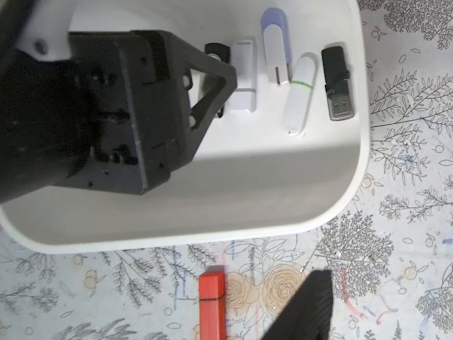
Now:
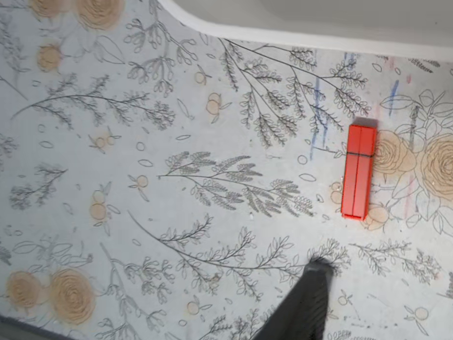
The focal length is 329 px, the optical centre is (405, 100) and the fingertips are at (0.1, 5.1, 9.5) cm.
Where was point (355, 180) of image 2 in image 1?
[209, 322]
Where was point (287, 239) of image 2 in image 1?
out of view
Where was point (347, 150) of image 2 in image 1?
[200, 298]
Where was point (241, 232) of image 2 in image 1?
out of view
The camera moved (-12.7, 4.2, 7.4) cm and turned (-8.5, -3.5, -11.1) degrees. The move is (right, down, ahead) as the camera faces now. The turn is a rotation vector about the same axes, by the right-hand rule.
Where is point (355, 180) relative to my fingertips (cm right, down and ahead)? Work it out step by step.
Match in image 1: (209, 322)
Lens distortion: small
Corrected for the turn = (209, 322) rotated by (8.5, 3.5, 11.1) degrees = (218, 217)
Disparity in x = 218 − 355 = -137 px
Pixels from centre = 218 − 405 = -187 px
Depth = (focal length × move right − pixels from centre × move ahead) / disparity = (329 × (-12.7) − (-187) × 7.4) / (-137) = (-4178.3 − (-1383.8)) / (-137) = -2794.5 / (-137) = 20.4 cm
Right of the camera ≈ -3.1 cm
Down from the camera ≈ 4.7 cm
From the fingertips = (right, down, depth) − fingertips = (-3.1, 4.7, 20.4) − (0.1, 5.1, 9.5) = (-3.2, -0.4, 10.9) cm
Would the fingertips close on that exact spot? no
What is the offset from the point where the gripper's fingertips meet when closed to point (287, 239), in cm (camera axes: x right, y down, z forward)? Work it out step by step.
Match in image 1: out of view, so can't triangulate
Depth by eye ≈ 21.9 cm
Right of the camera ≈ -7.9 cm
Down from the camera ≈ 8.7 cm
From the fingertips = (right, down, depth) − fingertips = (-7.9, 8.7, 21.9) − (0.1, 5.1, 9.5) = (-8.0, 3.6, 12.4) cm
Would the fingertips close on that exact spot? no
